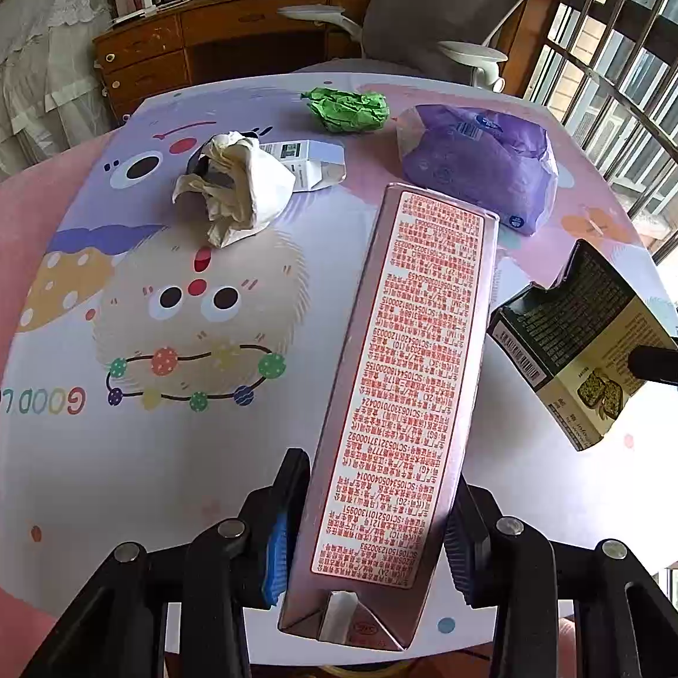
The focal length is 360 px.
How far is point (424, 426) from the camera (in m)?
0.09
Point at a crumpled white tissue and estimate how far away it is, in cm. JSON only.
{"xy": [235, 199], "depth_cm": 21.9}
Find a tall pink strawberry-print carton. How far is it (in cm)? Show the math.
Position in the image: (405, 392)
Edges: (329, 404), (467, 438)
Apparent size = √((467 - 329)² + (438 - 404)²) = 142 px
True size ≈ 3.8 cm
Depth = focal length × true size / apparent size = 360 × 3.8 / 142 = 9.6 cm
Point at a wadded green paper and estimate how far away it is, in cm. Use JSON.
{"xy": [349, 109], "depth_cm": 29.7}
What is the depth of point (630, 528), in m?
0.20
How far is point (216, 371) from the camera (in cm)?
21.8
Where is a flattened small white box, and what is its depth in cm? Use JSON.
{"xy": [311, 163], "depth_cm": 25.6}
